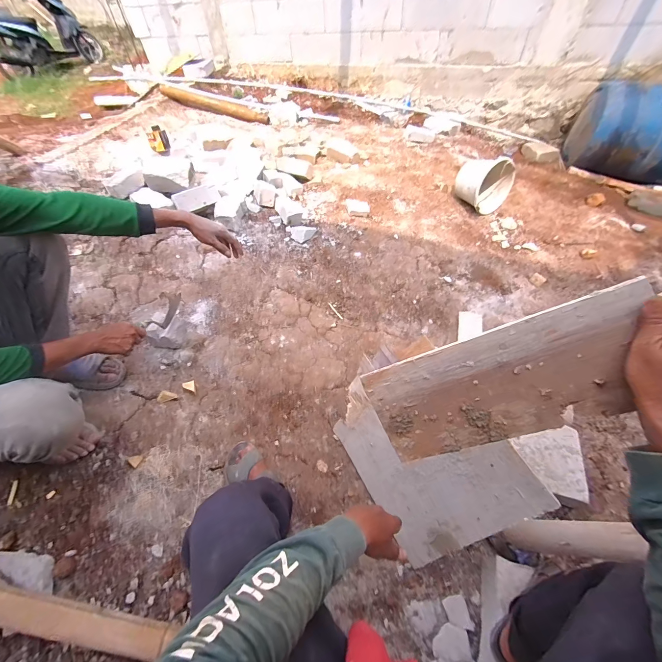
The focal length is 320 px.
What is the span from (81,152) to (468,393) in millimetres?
2408

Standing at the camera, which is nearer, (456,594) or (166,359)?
(456,594)

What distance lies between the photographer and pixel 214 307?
49.16 inches

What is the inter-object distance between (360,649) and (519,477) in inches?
14.07

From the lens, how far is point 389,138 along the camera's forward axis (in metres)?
2.37

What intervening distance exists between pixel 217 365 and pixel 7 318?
1.751ft

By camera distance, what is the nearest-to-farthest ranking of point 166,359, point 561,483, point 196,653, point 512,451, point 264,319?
point 196,653 → point 512,451 → point 561,483 → point 166,359 → point 264,319

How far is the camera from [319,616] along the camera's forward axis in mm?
396

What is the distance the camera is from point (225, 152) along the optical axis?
5.760ft

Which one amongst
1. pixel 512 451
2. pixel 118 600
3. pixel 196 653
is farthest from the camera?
pixel 118 600

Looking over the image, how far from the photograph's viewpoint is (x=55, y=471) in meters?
0.87

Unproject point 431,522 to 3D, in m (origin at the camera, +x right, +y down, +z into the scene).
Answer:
(0.226, 0.431, 0.730)

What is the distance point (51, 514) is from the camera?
81.1cm

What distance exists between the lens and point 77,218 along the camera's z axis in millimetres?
766

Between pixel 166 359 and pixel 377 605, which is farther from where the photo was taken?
pixel 166 359

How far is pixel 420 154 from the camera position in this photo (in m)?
2.23

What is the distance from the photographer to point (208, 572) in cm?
36.7

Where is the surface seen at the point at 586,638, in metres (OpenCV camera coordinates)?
(0.275, 0.330, 0.348)

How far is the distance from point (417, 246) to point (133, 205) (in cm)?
115.3

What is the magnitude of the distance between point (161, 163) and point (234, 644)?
1.99m

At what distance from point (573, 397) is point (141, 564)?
94.0 cm

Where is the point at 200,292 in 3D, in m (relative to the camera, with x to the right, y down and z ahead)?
(-0.517, -0.155, 1.287)

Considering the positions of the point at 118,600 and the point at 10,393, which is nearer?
the point at 10,393
